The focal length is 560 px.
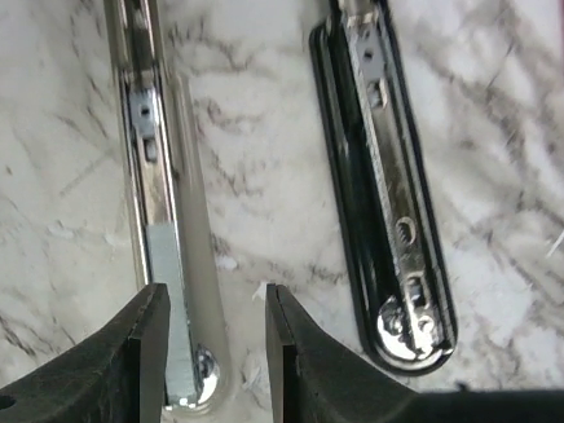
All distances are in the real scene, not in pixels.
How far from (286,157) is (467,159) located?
0.260 feet

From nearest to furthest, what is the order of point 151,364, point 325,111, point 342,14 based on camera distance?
point 151,364 → point 342,14 → point 325,111

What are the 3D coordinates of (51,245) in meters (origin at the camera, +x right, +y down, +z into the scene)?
(-0.106, 0.015, 0.249)

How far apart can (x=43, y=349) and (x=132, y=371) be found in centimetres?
18.2

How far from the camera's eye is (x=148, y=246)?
0.23m

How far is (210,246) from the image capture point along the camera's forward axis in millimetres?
250

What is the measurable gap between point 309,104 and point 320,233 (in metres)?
0.06

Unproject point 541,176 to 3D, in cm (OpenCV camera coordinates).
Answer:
(11.2, -1.5, 25.4)

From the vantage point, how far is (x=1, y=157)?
0.25m

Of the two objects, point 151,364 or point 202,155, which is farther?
point 202,155

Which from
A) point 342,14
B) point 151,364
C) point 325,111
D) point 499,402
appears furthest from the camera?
point 325,111

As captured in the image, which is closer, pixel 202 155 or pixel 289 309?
pixel 289 309

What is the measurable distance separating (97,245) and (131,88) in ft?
0.24

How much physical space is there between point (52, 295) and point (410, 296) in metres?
0.16

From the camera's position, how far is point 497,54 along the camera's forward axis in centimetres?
25.5

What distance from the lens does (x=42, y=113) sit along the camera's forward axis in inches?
9.87

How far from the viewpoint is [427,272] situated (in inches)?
8.78

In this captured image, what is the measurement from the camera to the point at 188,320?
0.23 m

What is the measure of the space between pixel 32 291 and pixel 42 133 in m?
0.07

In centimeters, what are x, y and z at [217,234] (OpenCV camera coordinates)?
(-2.9, 1.0, 25.1)

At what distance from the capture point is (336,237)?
25.2cm

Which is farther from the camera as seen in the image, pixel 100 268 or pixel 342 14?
pixel 100 268

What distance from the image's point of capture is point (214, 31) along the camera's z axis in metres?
0.25
